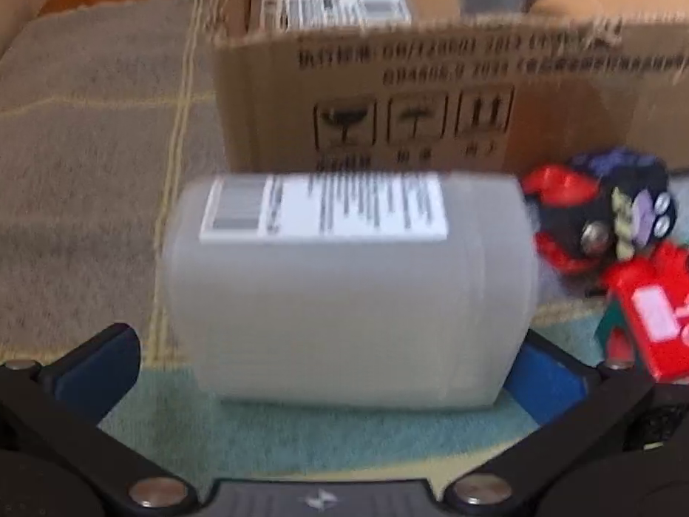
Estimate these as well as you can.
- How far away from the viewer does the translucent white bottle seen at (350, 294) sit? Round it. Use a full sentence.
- In camera coordinates, the translucent white bottle seen at (350, 294) has a depth of 11 centimeters.
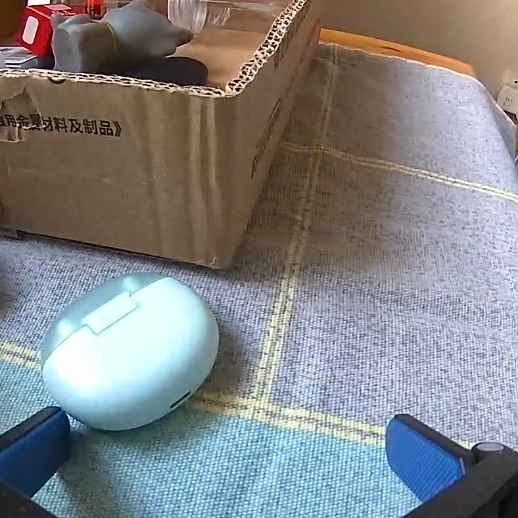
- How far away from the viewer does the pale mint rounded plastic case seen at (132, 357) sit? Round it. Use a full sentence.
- In camera coordinates, the pale mint rounded plastic case seen at (132, 357) has a depth of 14 centimeters.
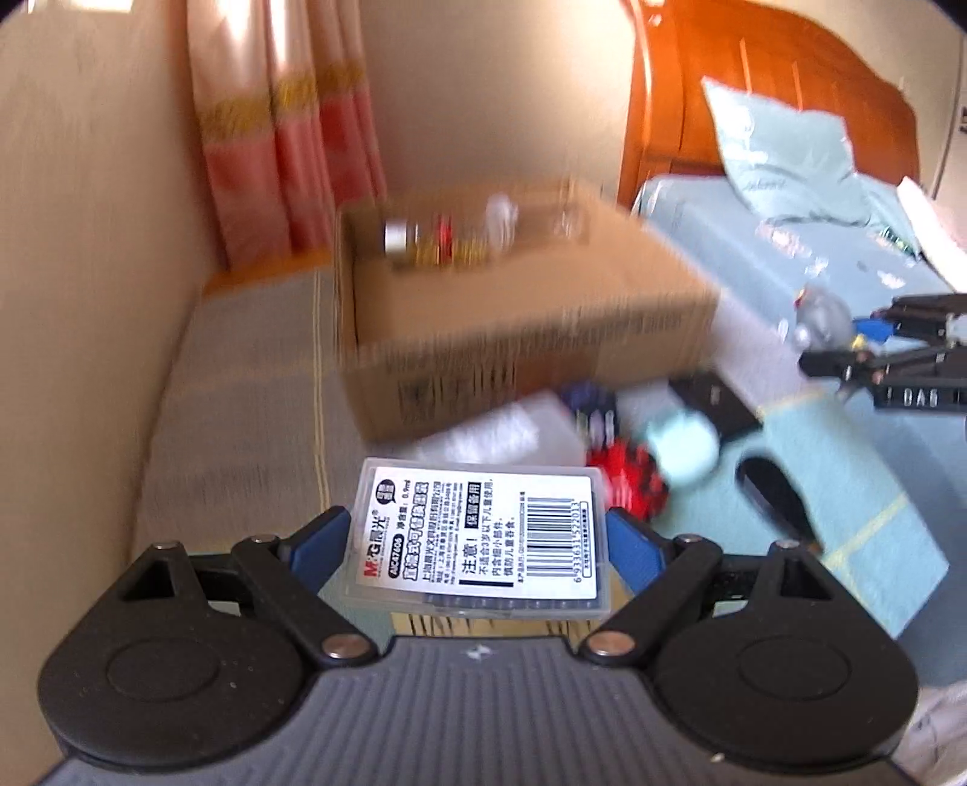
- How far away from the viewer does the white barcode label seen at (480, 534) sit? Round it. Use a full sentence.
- In camera coordinates, the white barcode label seen at (480, 534) has a depth of 14 centimeters.
